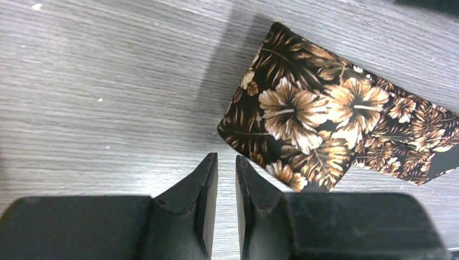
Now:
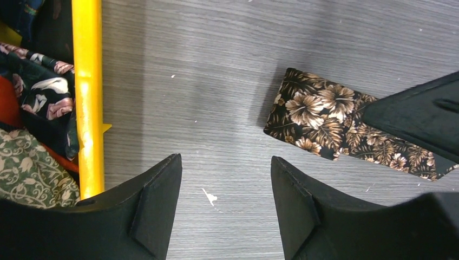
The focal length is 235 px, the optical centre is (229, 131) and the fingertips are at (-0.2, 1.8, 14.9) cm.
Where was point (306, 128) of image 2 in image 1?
[289, 147]
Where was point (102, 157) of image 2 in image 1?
out of view
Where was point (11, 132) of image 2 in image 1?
out of view
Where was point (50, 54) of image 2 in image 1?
out of view
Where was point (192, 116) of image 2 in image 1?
[93, 90]
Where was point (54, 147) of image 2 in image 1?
out of view
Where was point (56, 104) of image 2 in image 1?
out of view
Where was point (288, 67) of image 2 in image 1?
[275, 20]
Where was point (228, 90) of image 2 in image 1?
[160, 49]
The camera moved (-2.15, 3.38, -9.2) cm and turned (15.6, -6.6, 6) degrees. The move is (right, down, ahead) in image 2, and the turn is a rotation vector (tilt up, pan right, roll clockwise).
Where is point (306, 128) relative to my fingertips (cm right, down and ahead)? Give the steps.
In image 1: (289, 147)
Lens distortion: small
Corrected for the turn = (289, 147) rotated by (-15.6, 6.6, -6) degrees = (328, 207)
Disparity in y = 207 - 128 = 79 px
Pixels from centre = 207 - 131 = 76 px
Depth = (focal length * move down - pixels from centre * move ahead) / disparity = (235 * 3.38 - 76 * (-9.2)) / 79 = (794.3 - (-699.2)) / 79 = 1493.5 / 79 = 18.9 cm
Right of the camera = (x - centre x) * depth / focal length = (306 - 229) * 18.9 / 235 = 6.2 cm
Down from the camera = (y - centre y) * depth / focal length = (128 - 131) * 18.9 / 235 = -0.2 cm
From the fingertips = (right, down, depth) - fingertips = (6.2, -0.2, 18.9) - (-0.2, 1.8, 14.9) = (6.4, -2.0, 4.0) cm
Between the fingers? no
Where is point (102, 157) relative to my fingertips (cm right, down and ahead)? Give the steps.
In image 1: out of view, so can't triangulate
Depth by eye ~ 15.6 cm
Right of the camera ~ -8.6 cm
Down from the camera ~ 1.7 cm
From the fingertips = (right, down, depth) - fingertips = (-8.6, 1.7, 15.6) - (-0.2, 1.8, 14.9) = (-8.4, -0.1, 0.7) cm
Between the fingers? no
